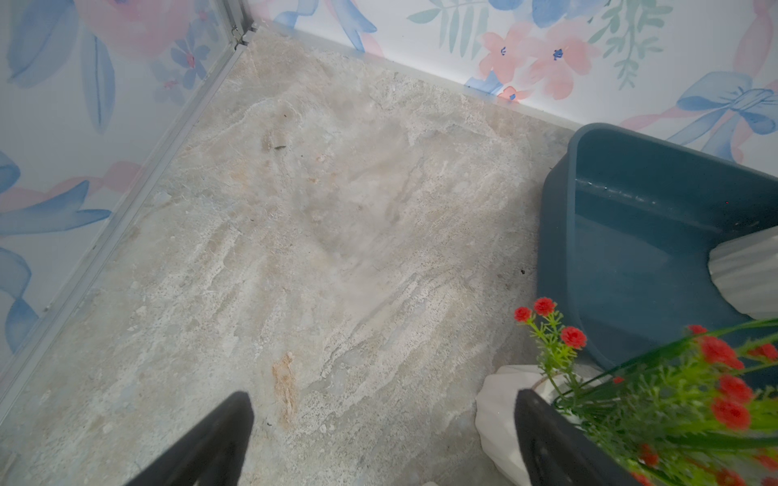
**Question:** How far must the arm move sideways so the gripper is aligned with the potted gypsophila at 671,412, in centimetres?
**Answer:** Right 12.5 centimeters.

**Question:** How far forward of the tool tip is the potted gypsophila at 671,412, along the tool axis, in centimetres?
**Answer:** 1.3 centimeters.

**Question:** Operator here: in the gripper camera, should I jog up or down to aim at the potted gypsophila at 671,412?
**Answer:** Down.

